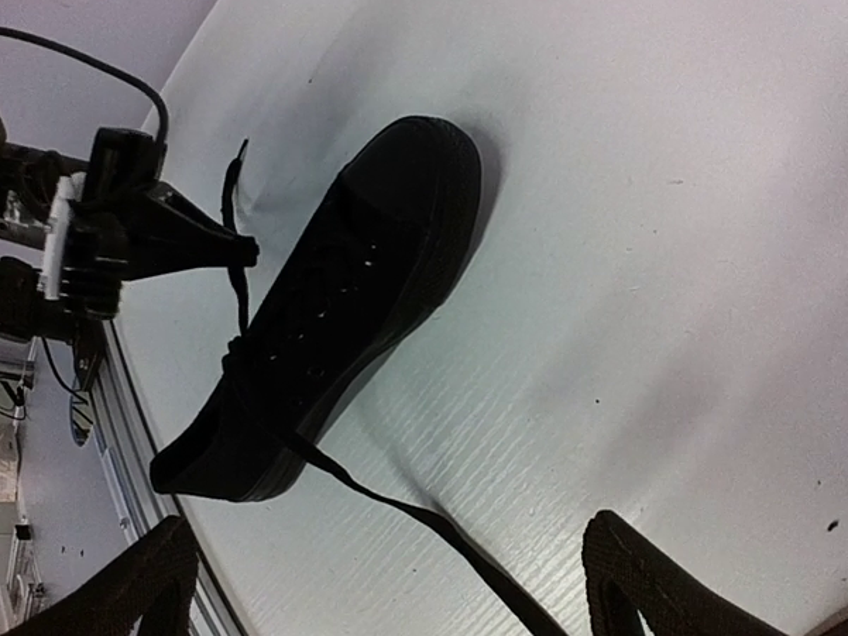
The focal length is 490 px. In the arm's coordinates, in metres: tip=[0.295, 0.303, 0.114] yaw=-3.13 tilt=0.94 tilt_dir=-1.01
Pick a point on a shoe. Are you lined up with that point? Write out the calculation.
Shoe: pixel (377, 258)
Spot straight below the gripper: (560, 486)
Gap right in the picture ≈ -0.061 m
Gap up in the picture ≈ 0.101 m
Picture right, in the arm's axes = (cos(yaw), sin(yaw)) = (cos(-3.13), sin(-3.13)) = (-1.000, -0.012)
Picture up, in the arm's axes = (-sin(yaw), cos(yaw)) = (0.012, -1.000)
Move = gap right × picture right + gap up × picture up = -0.061 × (-1.000, -0.012) + 0.101 × (0.012, -1.000) = (0.062, -0.100) m
Goal = tip + move = (0.295, 0.303) + (0.062, -0.100) = (0.357, 0.203) m
Length of the move = √(0.062² + (-0.100)²) = 0.118 m
Lined up (within 0.02 m)? 0.118 ≥ 0.02, so no
